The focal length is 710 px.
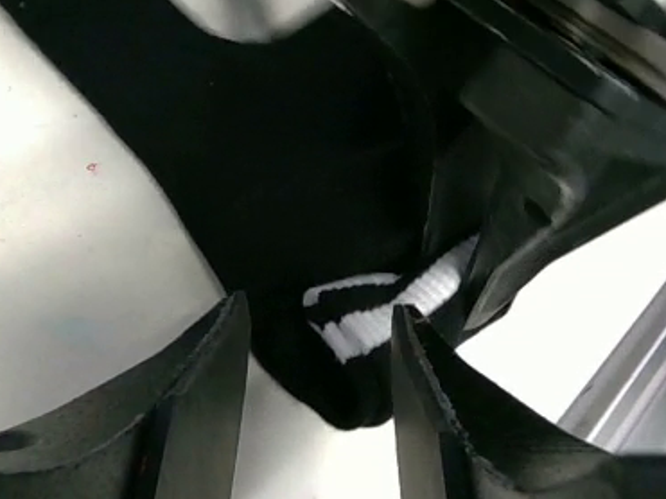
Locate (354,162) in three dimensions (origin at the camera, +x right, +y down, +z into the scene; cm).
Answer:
(0.6, -2.6, 20.9)

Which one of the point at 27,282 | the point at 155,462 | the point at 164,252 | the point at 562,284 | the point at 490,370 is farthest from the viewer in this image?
the point at 562,284

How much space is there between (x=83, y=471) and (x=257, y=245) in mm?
130

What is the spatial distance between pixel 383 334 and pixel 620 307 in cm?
17.1

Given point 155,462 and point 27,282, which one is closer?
point 155,462

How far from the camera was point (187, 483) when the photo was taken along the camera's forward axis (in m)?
0.096

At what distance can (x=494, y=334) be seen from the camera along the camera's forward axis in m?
0.252

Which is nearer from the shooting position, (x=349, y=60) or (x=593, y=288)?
(x=349, y=60)

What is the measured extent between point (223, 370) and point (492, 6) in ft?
0.240

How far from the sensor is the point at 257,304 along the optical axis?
7.39 inches

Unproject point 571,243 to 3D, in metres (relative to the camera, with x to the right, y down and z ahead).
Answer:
(0.067, -0.002, 0.196)

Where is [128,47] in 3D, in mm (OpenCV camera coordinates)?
(-50, -50, 172)

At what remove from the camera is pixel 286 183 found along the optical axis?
196mm

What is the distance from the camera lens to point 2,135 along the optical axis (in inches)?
6.13

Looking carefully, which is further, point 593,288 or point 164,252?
point 593,288

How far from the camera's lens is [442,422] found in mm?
84

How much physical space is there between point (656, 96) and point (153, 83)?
0.393ft

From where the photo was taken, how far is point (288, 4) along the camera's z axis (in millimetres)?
76

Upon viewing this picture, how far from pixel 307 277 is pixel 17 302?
0.074 metres

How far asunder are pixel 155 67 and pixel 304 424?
0.104 metres

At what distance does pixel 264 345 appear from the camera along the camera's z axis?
0.186m

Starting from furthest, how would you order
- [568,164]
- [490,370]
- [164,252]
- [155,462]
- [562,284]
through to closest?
1. [562,284]
2. [490,370]
3. [164,252]
4. [568,164]
5. [155,462]

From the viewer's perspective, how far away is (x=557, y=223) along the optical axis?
0.143m
